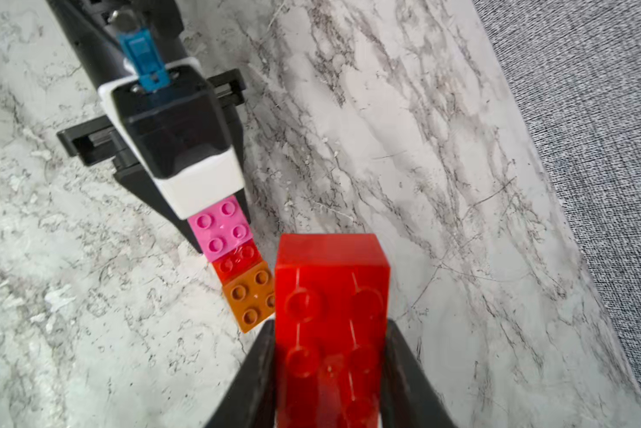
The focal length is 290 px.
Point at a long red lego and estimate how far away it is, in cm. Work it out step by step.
Position in the image: (333, 270)
Edge pixels: (275, 337), (384, 337)
Apparent span = 384 - 275 = 109 px
Real span ≈ 3.0 cm
Distance from the camera = focal length × real span / apparent span = 290 × 3.0 / 109 = 8.0 cm
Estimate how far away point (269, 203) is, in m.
0.289
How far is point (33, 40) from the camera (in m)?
0.241
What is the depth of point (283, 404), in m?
0.080
